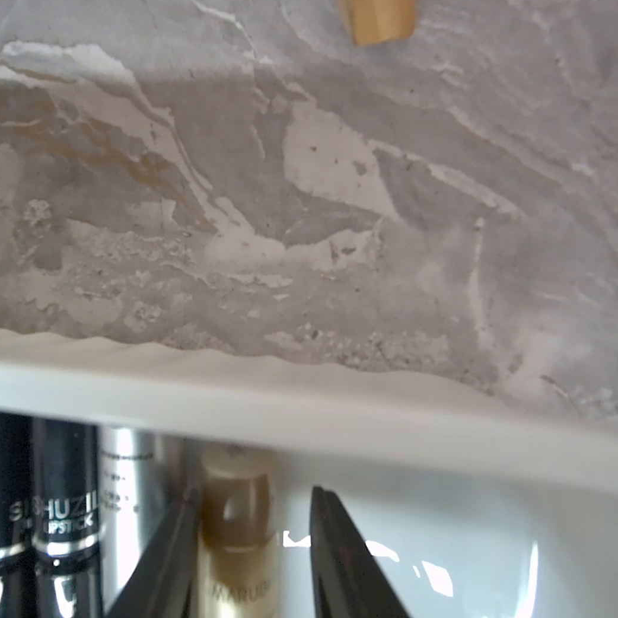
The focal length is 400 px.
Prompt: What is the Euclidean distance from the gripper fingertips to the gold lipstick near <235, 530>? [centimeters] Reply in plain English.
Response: roughly 1.1 centimetres

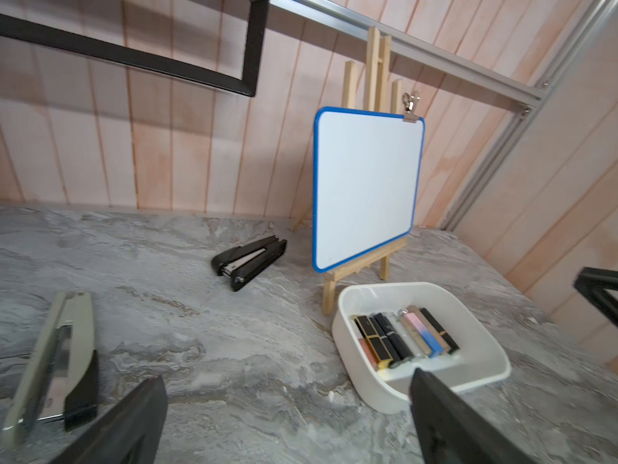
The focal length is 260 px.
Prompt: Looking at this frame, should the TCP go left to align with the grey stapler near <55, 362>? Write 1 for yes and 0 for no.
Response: 1

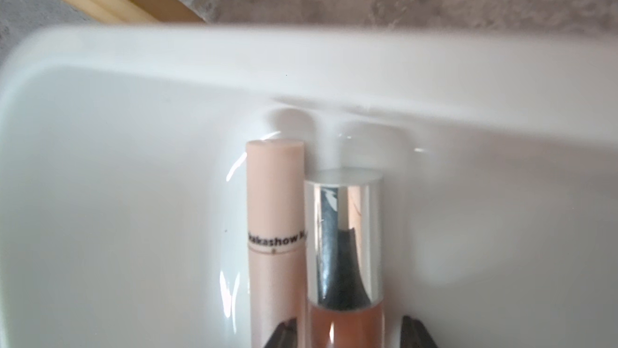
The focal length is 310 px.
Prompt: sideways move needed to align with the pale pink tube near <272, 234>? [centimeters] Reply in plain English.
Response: Just about 2.9 centimetres to the left.

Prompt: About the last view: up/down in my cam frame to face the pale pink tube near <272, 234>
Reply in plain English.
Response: Nudge it up.

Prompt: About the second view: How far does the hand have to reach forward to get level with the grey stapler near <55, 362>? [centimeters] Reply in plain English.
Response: Around 11.9 centimetres to go.

